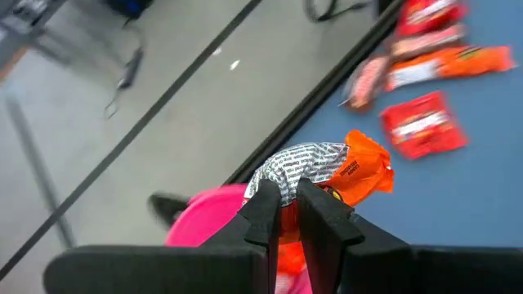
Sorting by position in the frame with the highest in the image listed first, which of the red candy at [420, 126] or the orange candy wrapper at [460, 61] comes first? the orange candy wrapper
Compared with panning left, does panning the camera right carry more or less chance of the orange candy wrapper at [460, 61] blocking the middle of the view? more
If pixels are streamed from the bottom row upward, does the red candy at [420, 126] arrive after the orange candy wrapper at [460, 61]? no
